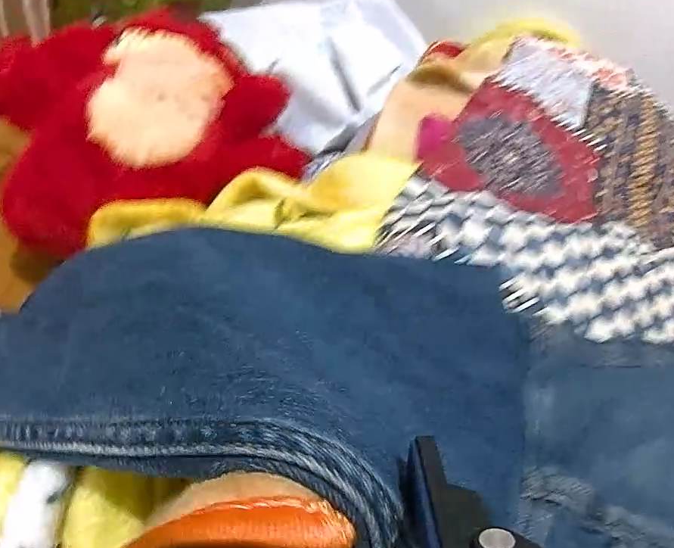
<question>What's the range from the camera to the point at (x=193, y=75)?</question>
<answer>Approx. 37.2 cm</answer>
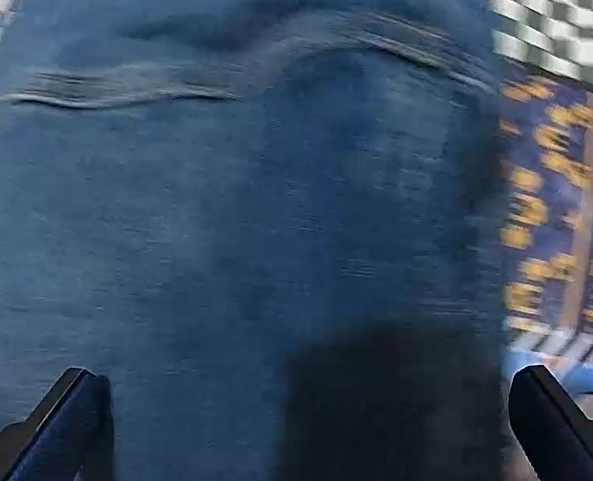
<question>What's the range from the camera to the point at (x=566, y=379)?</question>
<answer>Approx. 15.8 cm</answer>
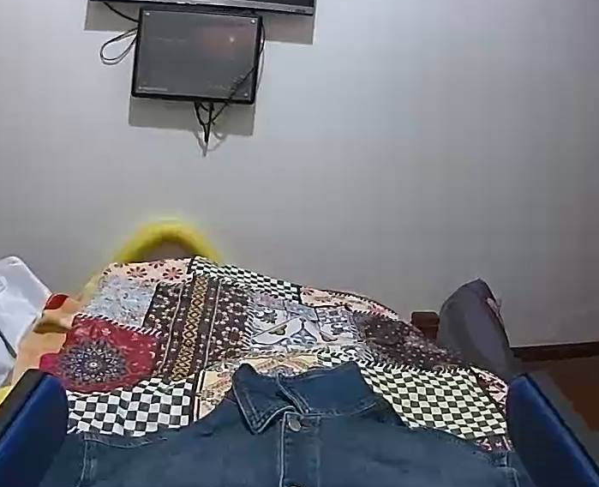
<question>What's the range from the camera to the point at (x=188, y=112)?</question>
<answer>Approx. 170.1 cm</answer>
